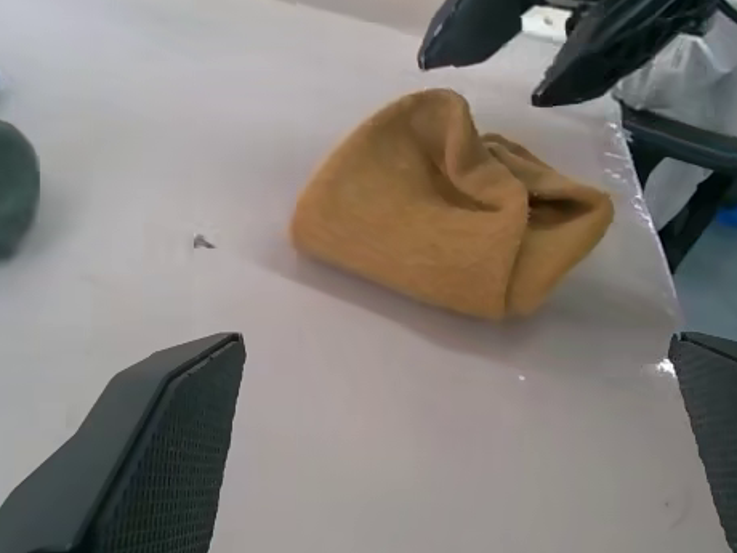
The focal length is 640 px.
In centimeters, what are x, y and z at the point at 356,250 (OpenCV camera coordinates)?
(-0.4, -0.8, 20.9)

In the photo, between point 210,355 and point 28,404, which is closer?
point 210,355

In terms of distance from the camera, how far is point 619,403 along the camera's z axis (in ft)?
0.620

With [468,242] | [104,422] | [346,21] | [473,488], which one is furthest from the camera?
[346,21]

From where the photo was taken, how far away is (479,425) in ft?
0.574

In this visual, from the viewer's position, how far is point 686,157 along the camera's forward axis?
0.784 m

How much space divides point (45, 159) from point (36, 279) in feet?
0.235

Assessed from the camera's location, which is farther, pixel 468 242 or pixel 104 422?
pixel 468 242

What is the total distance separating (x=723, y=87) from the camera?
78.2 cm

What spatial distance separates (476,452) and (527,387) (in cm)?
3.2

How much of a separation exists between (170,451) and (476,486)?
0.345 ft

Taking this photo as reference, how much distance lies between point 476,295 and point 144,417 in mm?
142

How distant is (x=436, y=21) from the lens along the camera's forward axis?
0.748 ft

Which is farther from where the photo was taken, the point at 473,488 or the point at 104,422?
the point at 473,488

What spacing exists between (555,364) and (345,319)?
69 millimetres

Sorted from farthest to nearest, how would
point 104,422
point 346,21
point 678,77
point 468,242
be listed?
point 678,77, point 346,21, point 468,242, point 104,422

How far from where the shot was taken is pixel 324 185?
216mm

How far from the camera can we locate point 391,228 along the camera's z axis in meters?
0.209

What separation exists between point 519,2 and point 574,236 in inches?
3.74

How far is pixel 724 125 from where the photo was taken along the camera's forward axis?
2.648 ft

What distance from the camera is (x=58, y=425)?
15.6cm

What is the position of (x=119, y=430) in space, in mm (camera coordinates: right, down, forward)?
(-27, 17, 68)

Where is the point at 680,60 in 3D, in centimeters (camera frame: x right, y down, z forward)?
(38.9, -27.1, 77.2)
